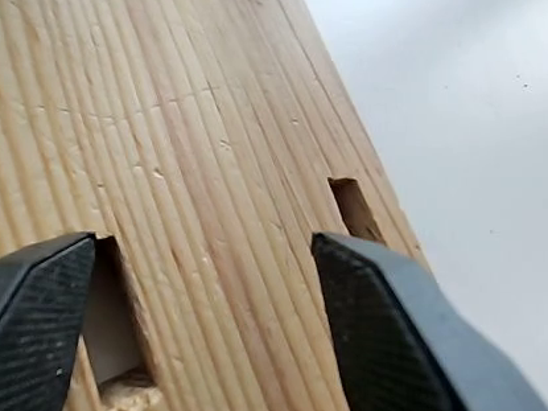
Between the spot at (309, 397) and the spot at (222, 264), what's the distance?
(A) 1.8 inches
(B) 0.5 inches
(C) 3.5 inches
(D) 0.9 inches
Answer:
A
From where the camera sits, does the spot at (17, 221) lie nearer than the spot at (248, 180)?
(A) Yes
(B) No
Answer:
A
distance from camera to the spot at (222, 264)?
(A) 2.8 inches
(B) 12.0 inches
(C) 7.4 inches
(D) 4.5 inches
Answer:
D
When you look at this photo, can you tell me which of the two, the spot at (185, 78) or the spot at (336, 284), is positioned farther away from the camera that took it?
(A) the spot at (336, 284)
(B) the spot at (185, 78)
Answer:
B
